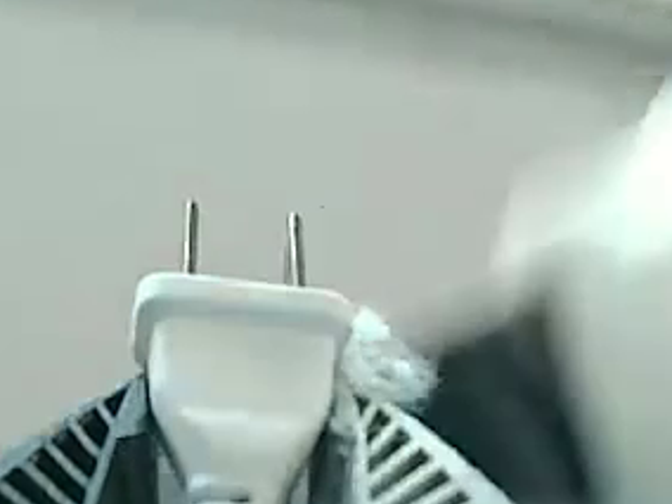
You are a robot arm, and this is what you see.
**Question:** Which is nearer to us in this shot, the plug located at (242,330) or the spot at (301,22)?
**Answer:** plug located at (242,330)

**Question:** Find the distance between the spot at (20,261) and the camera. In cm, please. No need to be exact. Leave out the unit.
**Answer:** 49

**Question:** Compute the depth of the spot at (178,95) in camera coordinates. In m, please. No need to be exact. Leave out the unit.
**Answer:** 0.50

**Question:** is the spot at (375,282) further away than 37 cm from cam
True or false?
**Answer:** true

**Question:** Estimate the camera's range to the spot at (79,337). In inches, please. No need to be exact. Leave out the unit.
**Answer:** 20

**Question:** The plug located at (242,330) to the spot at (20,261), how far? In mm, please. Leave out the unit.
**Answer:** 391

